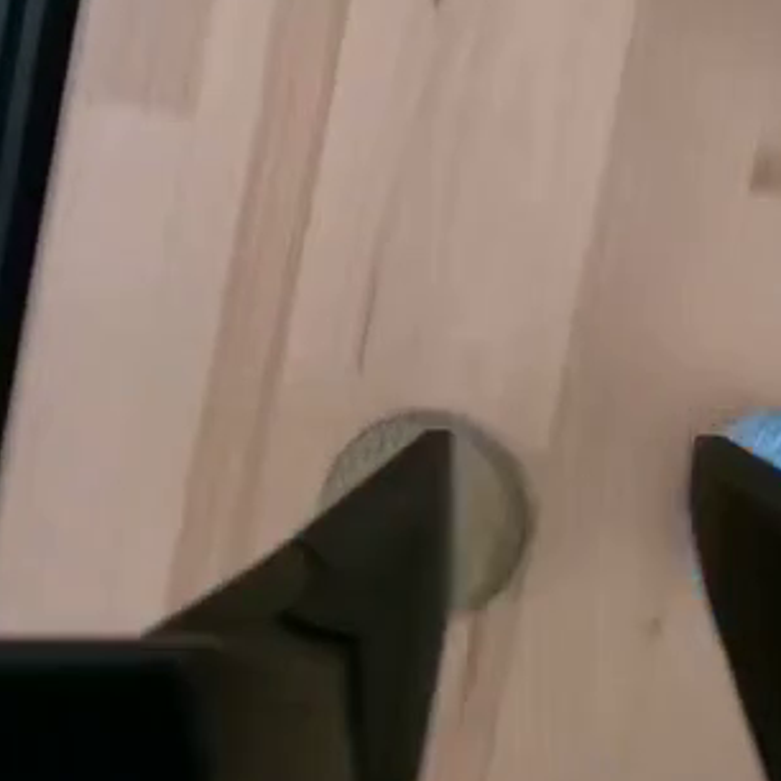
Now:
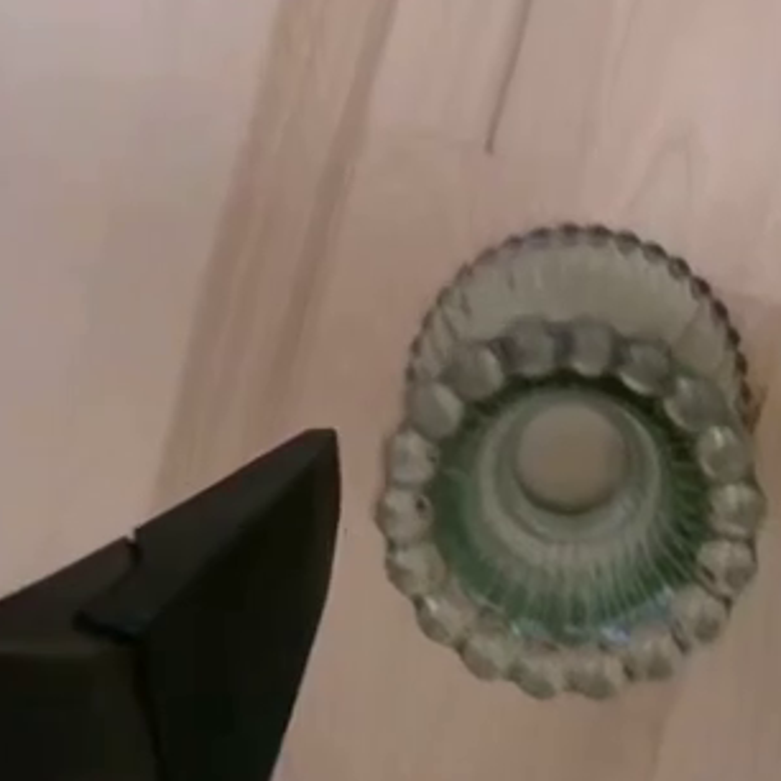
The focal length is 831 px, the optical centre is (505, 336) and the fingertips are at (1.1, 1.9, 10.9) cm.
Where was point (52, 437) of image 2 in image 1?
[103, 552]
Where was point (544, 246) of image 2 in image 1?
[397, 428]
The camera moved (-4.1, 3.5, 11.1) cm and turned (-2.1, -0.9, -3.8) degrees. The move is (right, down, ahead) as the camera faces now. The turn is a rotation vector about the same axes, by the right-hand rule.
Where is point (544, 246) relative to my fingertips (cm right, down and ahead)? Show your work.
In image 1: (397, 428)
Lens distortion: small
Without the rotation = (397, 428) rotated by (2.1, 0.9, 3.8) degrees = (406, 390)
Disparity in y = 390 - 246 = 144 px
Pixels from centre = 390 - 336 = 54 px
Depth = (focal length * move down - pixels from centre * move ahead) / disparity = (831 * 3.5 - 54 * 11.1) / 144 = (2908.5 - 599.4) / 144 = 2309.1 / 144 = 16.0 cm
Right of the camera = (x - centre x) * depth / focal length = (544 - 505) * 16.0 / 831 = 0.8 cm
Down from the camera = (y - centre y) * depth / focal length = (246 - 336) * 16.0 / 831 = -1.7 cm
From the fingertips = (right, down, depth) - fingertips = (0.8, -1.7, 16.0) - (1.1, 1.9, 10.9) = (-0.3, -3.6, 5.1) cm
Would closing now pinch that exact spot? no
